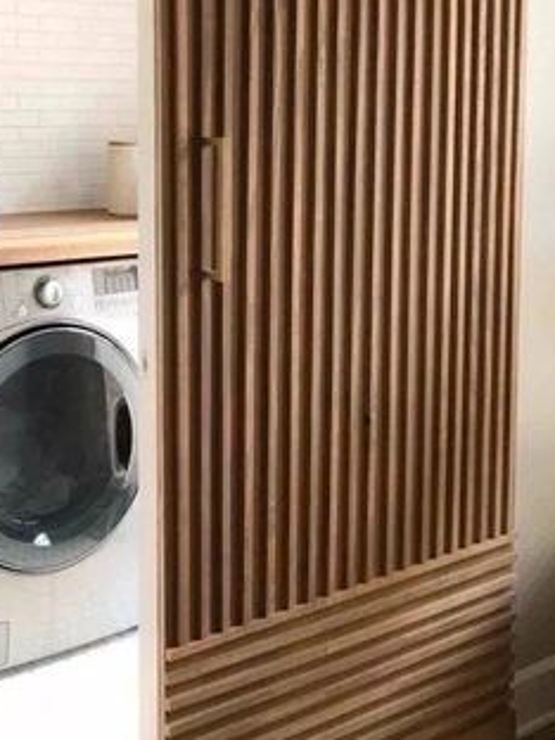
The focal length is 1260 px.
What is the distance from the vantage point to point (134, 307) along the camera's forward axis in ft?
10.7

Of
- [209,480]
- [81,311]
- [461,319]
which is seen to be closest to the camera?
[209,480]

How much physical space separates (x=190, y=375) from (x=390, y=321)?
50cm

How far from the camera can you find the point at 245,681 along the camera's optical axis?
7.77ft

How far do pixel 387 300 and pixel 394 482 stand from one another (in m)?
0.37

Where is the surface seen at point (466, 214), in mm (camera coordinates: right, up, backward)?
(391, 324, -2628)

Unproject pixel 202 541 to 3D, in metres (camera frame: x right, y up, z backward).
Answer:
(-0.13, -0.30, -2.26)

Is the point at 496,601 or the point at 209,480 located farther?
the point at 496,601

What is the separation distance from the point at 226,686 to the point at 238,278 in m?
0.74

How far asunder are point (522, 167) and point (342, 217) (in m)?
0.59

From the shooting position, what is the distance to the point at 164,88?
2.05 metres

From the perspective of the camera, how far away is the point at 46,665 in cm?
334

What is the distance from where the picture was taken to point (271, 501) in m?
2.35

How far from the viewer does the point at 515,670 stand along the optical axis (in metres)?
3.03

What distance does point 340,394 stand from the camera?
2.44 meters

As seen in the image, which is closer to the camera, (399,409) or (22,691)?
(399,409)

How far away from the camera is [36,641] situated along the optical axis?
10.7ft

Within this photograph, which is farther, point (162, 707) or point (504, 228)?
point (504, 228)

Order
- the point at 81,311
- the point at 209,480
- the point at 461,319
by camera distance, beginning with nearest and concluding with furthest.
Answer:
the point at 209,480
the point at 461,319
the point at 81,311

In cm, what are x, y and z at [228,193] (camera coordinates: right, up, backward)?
(-8, 30, -213)

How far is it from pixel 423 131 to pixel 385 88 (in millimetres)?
142

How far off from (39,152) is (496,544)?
1924 mm

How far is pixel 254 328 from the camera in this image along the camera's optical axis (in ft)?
7.40
